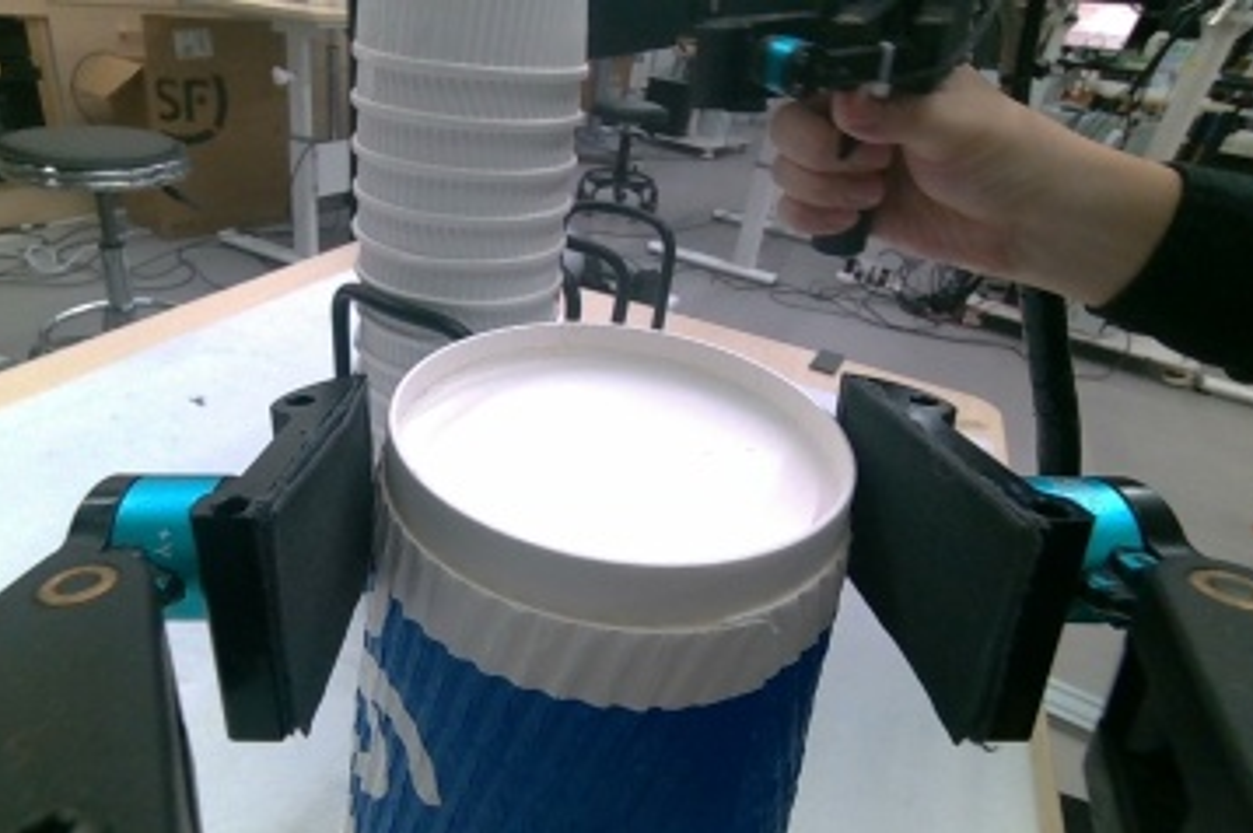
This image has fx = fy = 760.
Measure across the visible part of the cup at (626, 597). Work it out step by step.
True size ≈ 5.2 cm
Edge pixels: (376, 570), (832, 621)
Apparent size = √((832 - 376)² + (621 - 570)²) = 459 px
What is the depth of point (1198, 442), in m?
2.035
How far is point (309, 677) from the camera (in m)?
0.080
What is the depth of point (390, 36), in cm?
23.2
